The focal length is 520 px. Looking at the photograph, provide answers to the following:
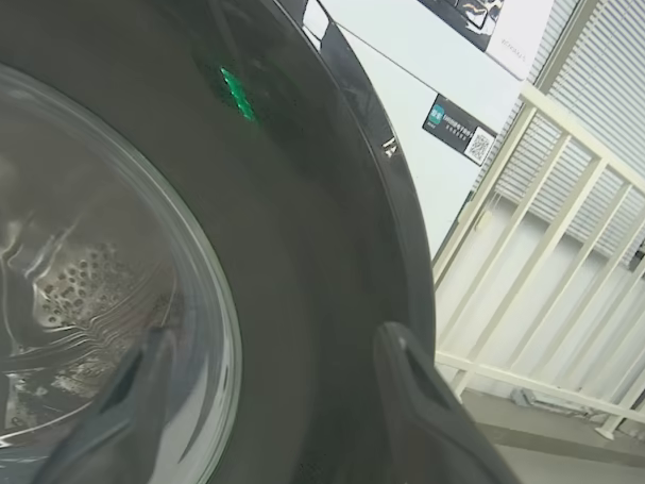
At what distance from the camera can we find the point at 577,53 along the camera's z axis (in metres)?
1.795

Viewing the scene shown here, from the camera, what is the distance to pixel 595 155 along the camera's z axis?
1759mm

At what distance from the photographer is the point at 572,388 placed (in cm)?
230.4

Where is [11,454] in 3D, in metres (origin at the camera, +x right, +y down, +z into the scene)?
(-0.223, 0.152, 0.337)

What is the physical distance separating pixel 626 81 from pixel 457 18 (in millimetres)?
1873

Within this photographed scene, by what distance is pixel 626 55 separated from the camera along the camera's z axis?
6.192 feet

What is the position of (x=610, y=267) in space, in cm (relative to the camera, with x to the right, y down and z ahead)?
(110.6, 10.4, 209.0)

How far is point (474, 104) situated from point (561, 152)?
4.852ft

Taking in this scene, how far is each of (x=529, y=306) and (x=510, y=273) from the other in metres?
0.190

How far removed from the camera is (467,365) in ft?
6.300

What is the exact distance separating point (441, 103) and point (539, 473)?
1.875m

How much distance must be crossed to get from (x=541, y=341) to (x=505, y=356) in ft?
0.588

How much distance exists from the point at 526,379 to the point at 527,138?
100.4cm

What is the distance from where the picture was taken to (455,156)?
405mm

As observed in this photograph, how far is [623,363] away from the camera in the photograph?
2394 mm

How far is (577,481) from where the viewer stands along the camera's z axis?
1.995 meters

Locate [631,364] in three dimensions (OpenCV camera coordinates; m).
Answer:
(1.407, 0.562, 2.428)

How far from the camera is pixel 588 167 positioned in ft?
5.934
